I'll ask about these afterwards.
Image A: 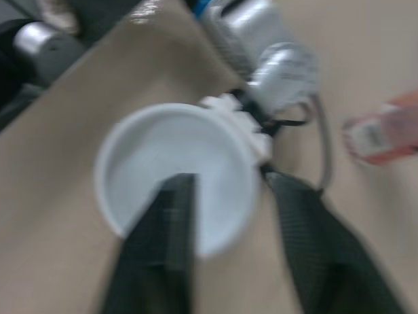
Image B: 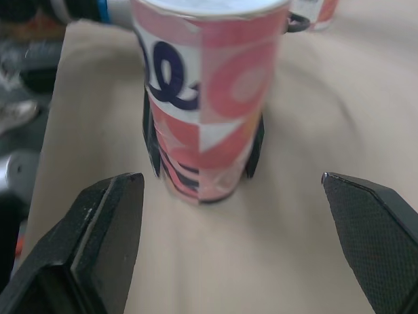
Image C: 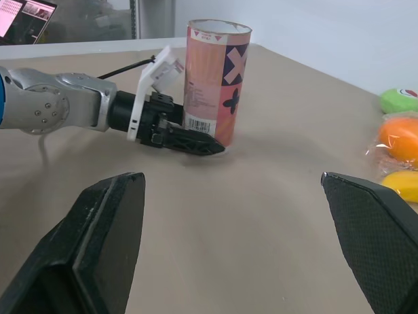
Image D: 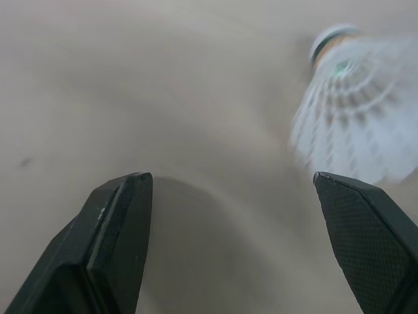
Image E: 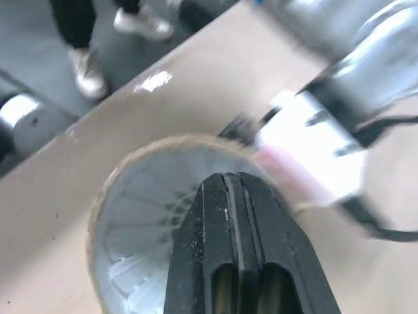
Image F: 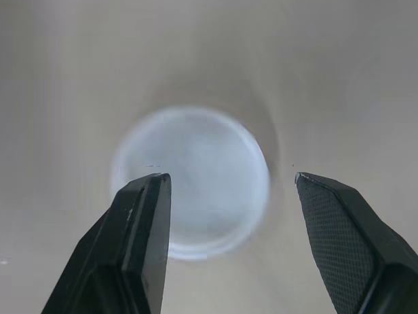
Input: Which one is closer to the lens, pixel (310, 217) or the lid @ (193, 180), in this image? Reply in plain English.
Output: Pixel (310, 217) is the nearer one.
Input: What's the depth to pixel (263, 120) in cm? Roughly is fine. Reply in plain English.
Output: About 13 cm from the camera.
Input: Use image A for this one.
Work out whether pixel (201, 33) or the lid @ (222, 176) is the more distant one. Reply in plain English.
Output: Pixel (201, 33) is further away.
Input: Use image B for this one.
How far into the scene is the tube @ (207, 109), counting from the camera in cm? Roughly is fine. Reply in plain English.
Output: The depth is 13 cm.
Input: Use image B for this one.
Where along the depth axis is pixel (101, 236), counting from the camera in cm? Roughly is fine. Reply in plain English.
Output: I'd estimate 6 cm.
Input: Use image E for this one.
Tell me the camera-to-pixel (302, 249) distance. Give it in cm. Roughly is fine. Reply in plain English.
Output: It's roughly 6 cm from the lens.
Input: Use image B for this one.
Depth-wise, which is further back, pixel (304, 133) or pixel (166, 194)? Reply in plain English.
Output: Pixel (304, 133) sits farther back.
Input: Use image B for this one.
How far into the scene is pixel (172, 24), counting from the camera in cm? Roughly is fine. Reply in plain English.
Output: I'd estimate 10 cm.
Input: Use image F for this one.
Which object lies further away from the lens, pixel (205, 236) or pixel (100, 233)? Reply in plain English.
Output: I'd go with pixel (205, 236).
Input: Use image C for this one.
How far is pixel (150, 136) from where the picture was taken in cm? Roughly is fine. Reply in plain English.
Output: It's roughly 32 cm from the lens.
